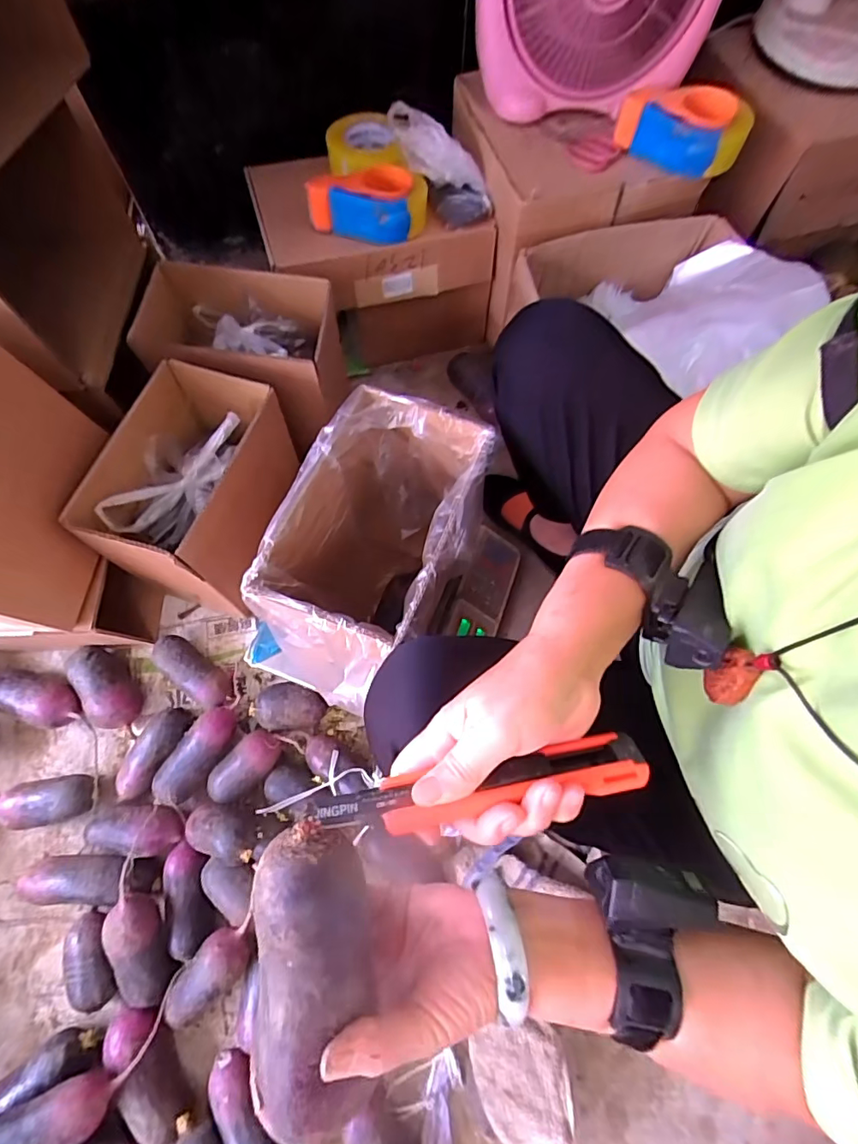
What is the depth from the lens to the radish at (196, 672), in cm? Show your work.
Opposite edges: (157, 641), (226, 701)
True size across the line of sight ≈ 13.5 cm
Size in the image = √((226 - 157)² + (701 - 641)²) = 91 px
Focal length ≈ 490 px
Distance = focal length · true size / size in the image = 490 · 13.5 / 91 = 72.7 cm
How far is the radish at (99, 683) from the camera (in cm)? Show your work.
Opposite edges: (86, 646), (124, 728)
True size across the line of sight ≈ 13.0 cm
Size in the image = √((124 - 86)² + (728 - 646)²) = 90 px
Distance = focal length · true size / size in the image = 490 · 13.0 / 90 = 70.8 cm
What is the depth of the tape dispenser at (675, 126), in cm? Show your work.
Opposite edges: (613, 131), (750, 131)
True size across the line of sight ≈ 18.9 cm
Size in the image = 750 - 613 = 137 px
Distance = focal length · true size / size in the image = 490 · 18.9 / 137 = 67.6 cm
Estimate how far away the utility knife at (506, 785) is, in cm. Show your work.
Opposite edges: (319, 821), (642, 757)
True size across the line of sight ≈ 17.4 cm
Size in the image = √((642 - 319)² + (821 - 757)²) = 329 px
Distance = focal length · true size / size in the image = 490 · 17.4 / 329 = 25.9 cm
